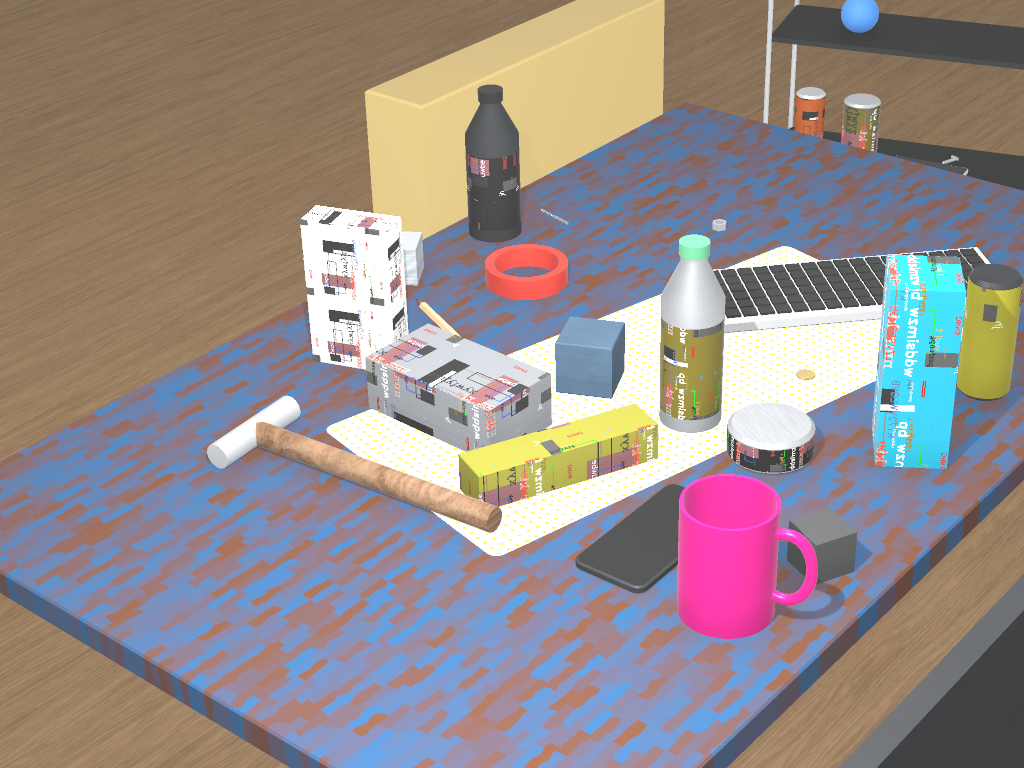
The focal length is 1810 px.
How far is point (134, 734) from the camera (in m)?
2.40
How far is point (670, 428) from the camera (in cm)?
181.6
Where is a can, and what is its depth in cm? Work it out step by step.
Location: (989, 331)
Opposite edges: (980, 400), (997, 264)
Size in the image = √((997 − 980)² + (400 − 264)²) = 137 px
Real size ≈ 14.1 cm
Distance from the camera = focal length × real size ÷ size in the image = 1810 × 14.1 ÷ 137 = 186.3 cm
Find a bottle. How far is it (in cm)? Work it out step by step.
Location: (493, 170)
Opposite edges: (489, 84), (496, 241)
Size in the image = √((496 − 489)² + (241 − 84)²) = 157 px
Real size ≈ 19.1 cm
Distance from the camera = focal length × real size ÷ size in the image = 1810 × 19.1 ÷ 157 = 220.2 cm
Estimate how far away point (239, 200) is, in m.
3.88
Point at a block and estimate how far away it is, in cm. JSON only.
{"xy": [826, 544], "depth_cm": 156.9}
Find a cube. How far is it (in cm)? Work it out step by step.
Location: (590, 357)
Opposite edges: (585, 395), (594, 319)
Size in the image = √((594 − 585)² + (395 − 319)²) = 77 px
Real size ≈ 8.1 cm
Distance from the camera = focal length × real size ÷ size in the image = 1810 × 8.1 ÷ 77 = 190.4 cm
